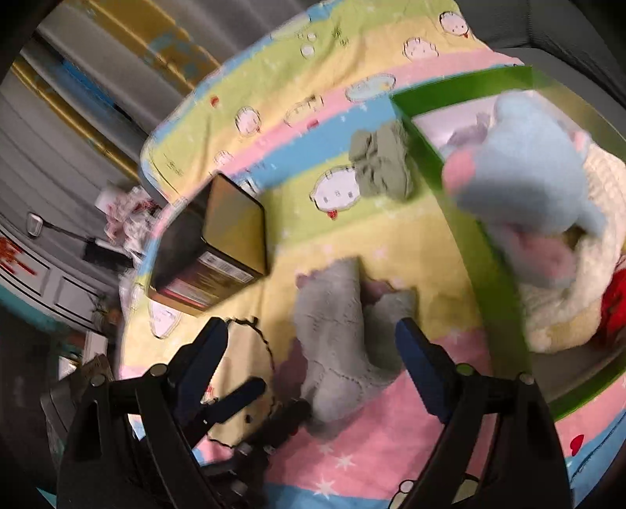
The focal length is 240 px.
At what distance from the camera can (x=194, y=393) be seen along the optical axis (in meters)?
0.070

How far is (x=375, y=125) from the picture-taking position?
0.288 m

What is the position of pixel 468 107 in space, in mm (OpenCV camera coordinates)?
(163, -158, 179)

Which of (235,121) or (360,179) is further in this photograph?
(235,121)

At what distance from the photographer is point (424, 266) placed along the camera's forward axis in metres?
0.175

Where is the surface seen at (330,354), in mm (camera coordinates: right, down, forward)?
(10, 60, 139)

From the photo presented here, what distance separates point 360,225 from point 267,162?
24.9 cm

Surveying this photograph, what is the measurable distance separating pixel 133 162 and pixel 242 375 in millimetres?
1227

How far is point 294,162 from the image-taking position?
1.141ft

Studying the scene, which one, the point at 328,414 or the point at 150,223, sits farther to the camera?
the point at 150,223

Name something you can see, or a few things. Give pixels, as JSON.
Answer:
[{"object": "light-blue plush", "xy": [532, 172]}, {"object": "cream plush", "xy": [563, 313]}]

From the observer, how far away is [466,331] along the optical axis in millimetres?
134

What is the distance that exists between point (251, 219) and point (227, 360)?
17.0 cm

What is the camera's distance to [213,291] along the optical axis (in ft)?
0.846

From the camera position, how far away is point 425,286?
167 mm

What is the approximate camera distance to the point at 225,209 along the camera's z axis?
0.246 metres

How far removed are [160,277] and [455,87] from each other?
0.377m

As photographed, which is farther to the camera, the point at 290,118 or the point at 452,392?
the point at 290,118
